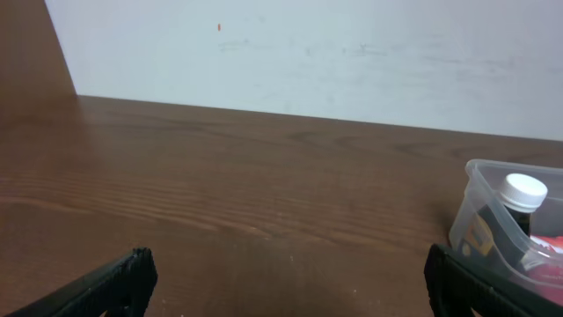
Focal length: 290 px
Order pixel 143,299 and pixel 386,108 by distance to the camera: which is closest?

pixel 143,299

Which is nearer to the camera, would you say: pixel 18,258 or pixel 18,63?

pixel 18,258

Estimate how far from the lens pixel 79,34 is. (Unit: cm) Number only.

59.8

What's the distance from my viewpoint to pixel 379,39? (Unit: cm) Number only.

52.9

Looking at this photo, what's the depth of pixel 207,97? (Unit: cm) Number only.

63.4

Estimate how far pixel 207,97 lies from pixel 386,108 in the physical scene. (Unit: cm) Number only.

38.8

